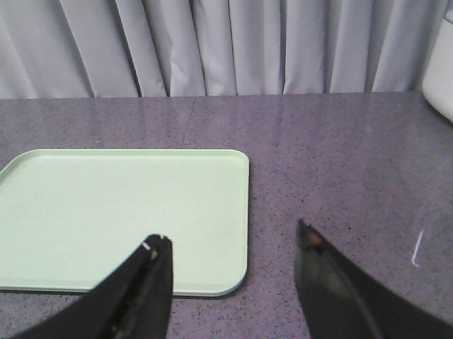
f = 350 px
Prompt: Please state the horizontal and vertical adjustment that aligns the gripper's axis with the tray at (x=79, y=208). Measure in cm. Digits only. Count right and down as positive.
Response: [-19.8, 15.2]

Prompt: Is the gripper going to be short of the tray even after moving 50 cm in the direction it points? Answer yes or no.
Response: no

